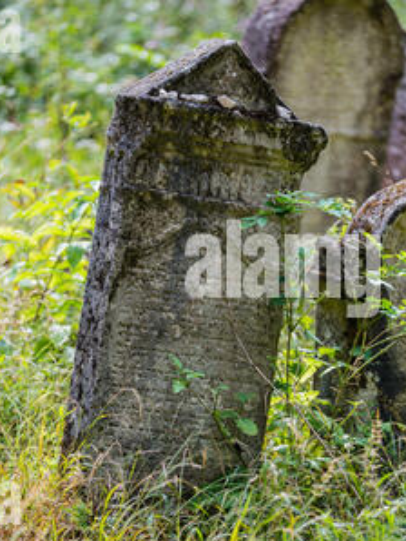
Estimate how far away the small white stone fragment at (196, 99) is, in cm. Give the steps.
Edges: (181, 97), (209, 98)
Real span ≈ 9.6 cm
Apparent span = sqrt((209 - 181)^2 + (98 - 97)^2) = 28 px
Focal length ≈ 1570 px
Distance = focal length * real span / apparent span = 1570 * 9.6 / 28 = 538.3 cm
